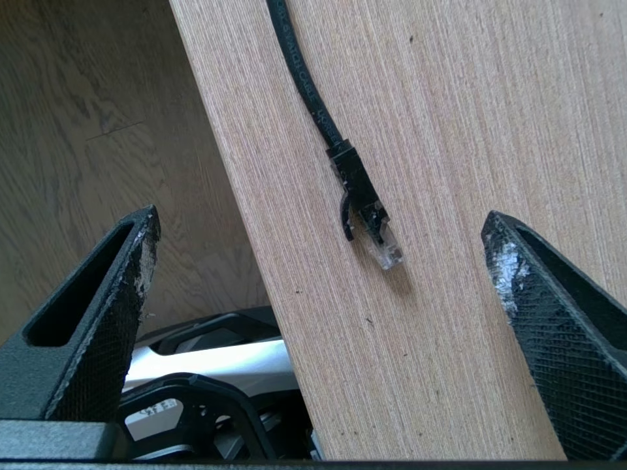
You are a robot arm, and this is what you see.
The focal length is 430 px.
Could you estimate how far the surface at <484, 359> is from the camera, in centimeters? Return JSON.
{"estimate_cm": 15.5}
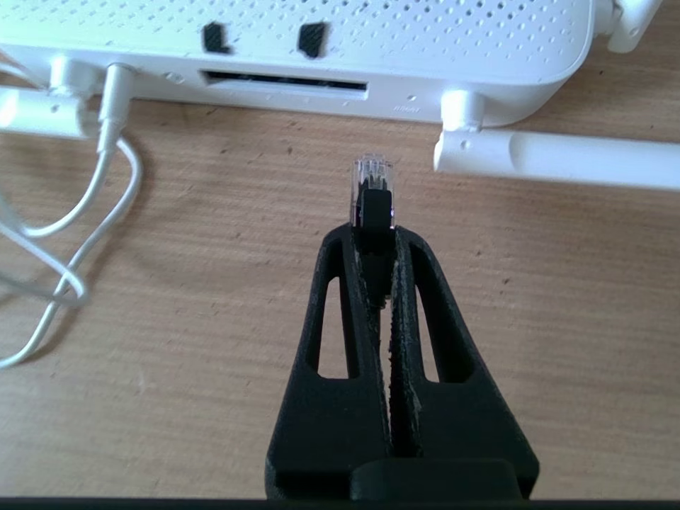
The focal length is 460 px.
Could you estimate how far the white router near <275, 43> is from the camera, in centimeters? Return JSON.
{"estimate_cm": 14.1}
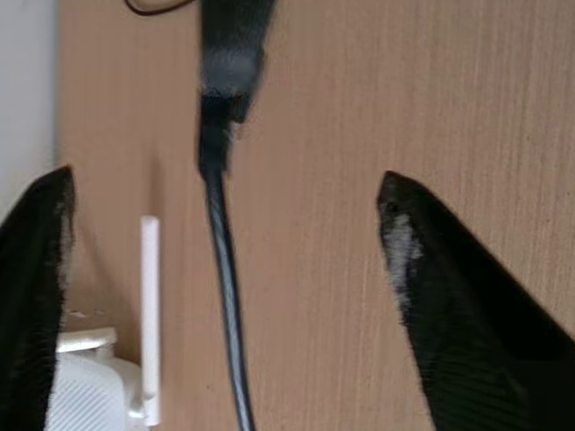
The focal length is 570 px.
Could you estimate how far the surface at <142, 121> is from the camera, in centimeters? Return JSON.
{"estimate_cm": 45.0}
